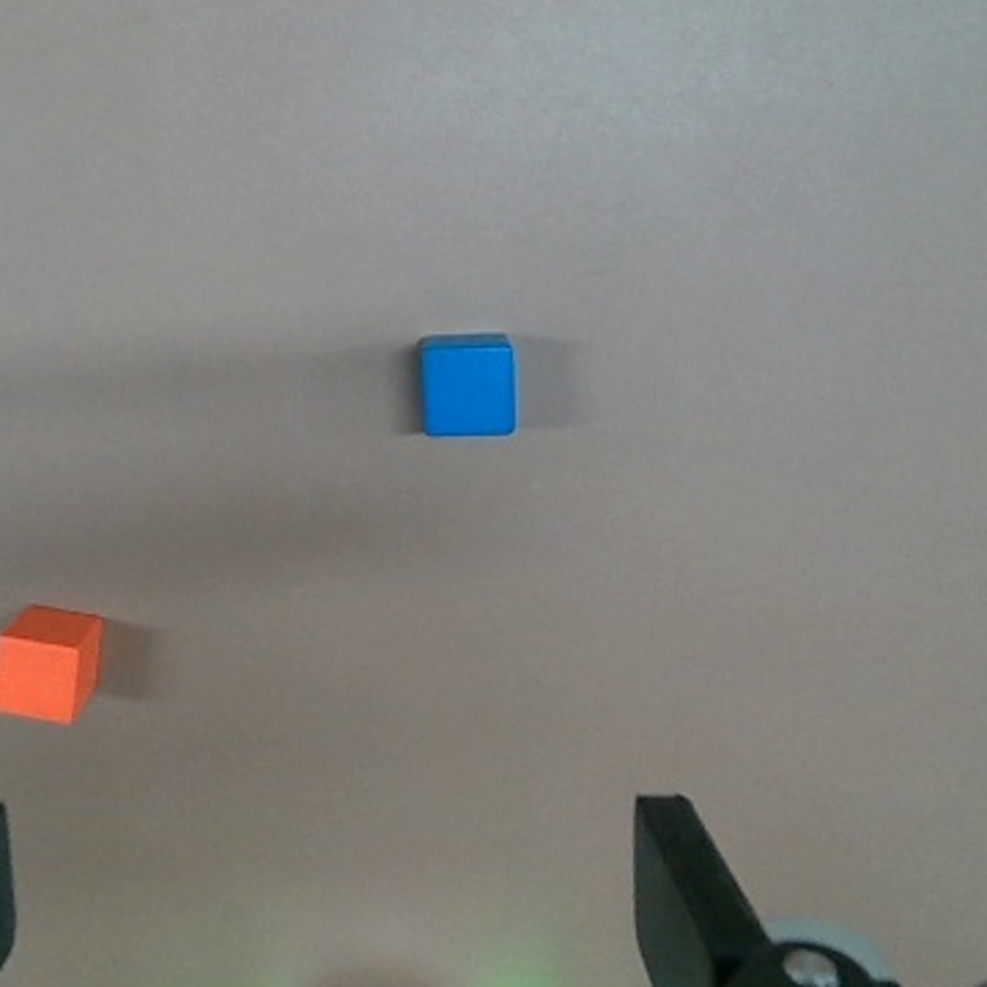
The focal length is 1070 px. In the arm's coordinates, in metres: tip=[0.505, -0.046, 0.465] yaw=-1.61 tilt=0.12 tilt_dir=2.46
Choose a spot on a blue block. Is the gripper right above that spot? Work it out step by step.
Blue block: at (467, 385)
Going straight down, the gripper lands at: (422, 372)
Gap right in the image ~ 0.024 m
Gap up in the image ~ -0.007 m
Image right, in the arm's axes = (cos(yaw), sin(yaw)) = (cos(-1.61), sin(-1.61)) = (-0.039, -0.999)
Image up, in the arm's axes = (-sin(yaw), cos(yaw)) = (0.999, -0.039)
Move = gap right * image right + gap up * image up = 0.024 * (-0.039, -0.999) + (-0.007) * (0.999, -0.039) = (-0.008, -0.024) m
New position = tip + move = (0.505, -0.046) + (-0.008, -0.024) = (0.497, -0.070) m
Length of the move = sqrt((-0.008)**2 + (-0.024)**2) = 0.025 m
Lined up (within 0.02 m)? 0.025 >= 0.02, so no
